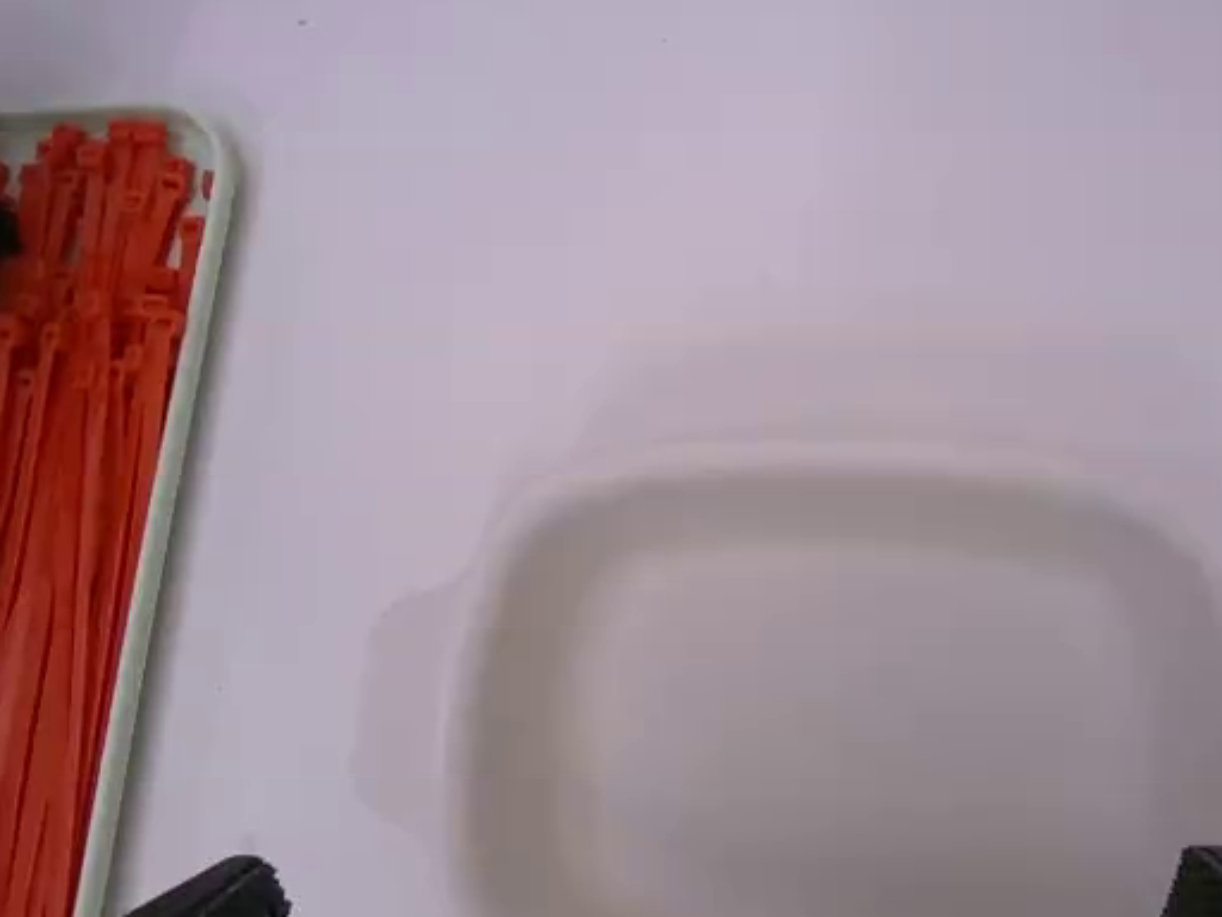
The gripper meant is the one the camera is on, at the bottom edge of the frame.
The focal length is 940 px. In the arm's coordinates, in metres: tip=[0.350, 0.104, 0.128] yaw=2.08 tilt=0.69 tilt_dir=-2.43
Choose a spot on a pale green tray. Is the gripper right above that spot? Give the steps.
Pale green tray: at (13, 132)
Where the gripper would land: (834, 824)
Gap right in the image ≈ -0.294 m
Gap up in the image ≈ 0.248 m
Image right, in the arm's axes = (cos(yaw), sin(yaw)) = (cos(2.08), sin(2.08)) = (-0.487, 0.873)
Image up, in the arm's axes = (-sin(yaw), cos(yaw)) = (-0.873, -0.487)
Move = gap right × image right + gap up × image up = -0.294 × (-0.487, 0.873) + 0.248 × (-0.873, -0.487) = (-0.073, -0.377) m
Target = tip + move = (0.350, 0.104) + (-0.073, -0.377) = (0.277, -0.273) m
Length of the move = √((-0.073)² + (-0.377)²) = 0.384 m
Lined up (within 0.02 m)? 0.384 ≥ 0.02, so no
